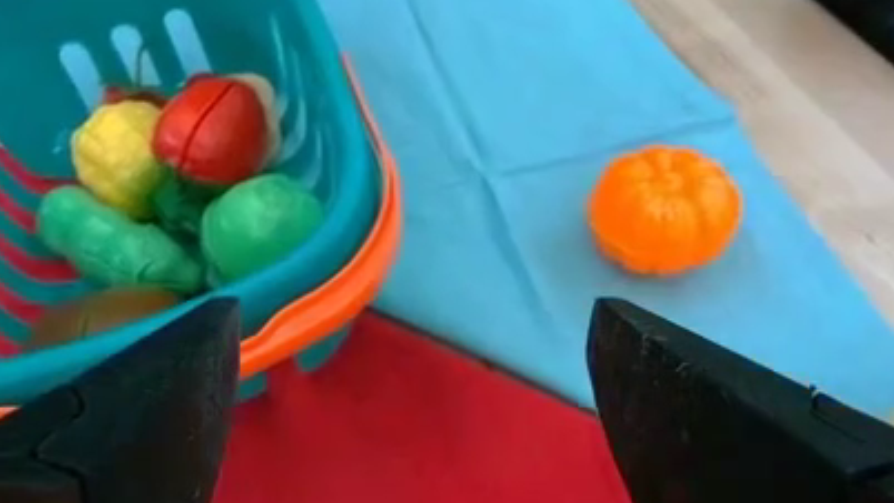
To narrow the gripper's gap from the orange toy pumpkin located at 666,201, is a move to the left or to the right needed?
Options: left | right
right
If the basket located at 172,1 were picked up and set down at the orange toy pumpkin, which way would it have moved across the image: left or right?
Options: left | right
right
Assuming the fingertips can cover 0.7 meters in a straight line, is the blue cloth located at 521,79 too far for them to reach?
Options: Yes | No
No
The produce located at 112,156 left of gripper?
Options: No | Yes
Yes
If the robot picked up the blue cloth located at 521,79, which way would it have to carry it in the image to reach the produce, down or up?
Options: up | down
down
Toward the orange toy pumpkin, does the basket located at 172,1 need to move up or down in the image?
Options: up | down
down
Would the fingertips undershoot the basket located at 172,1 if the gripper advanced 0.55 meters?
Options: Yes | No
No
